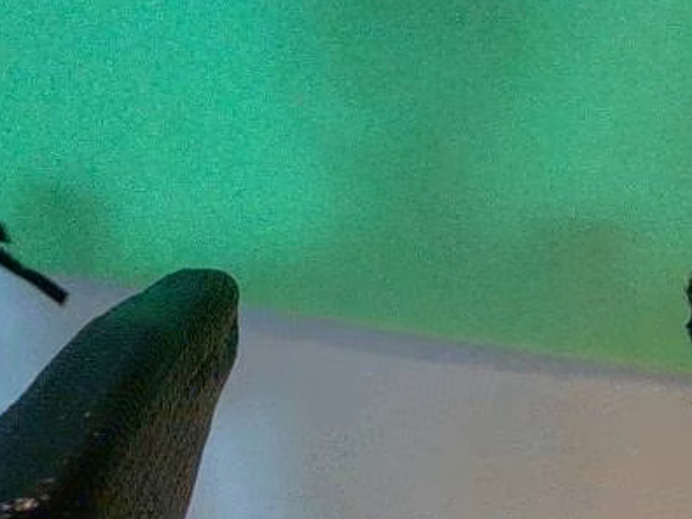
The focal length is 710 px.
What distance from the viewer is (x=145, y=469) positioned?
2.83 inches

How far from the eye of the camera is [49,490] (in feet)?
0.204

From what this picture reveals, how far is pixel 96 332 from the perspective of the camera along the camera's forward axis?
0.083m

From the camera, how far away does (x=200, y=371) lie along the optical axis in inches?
3.46

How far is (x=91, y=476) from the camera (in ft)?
0.210
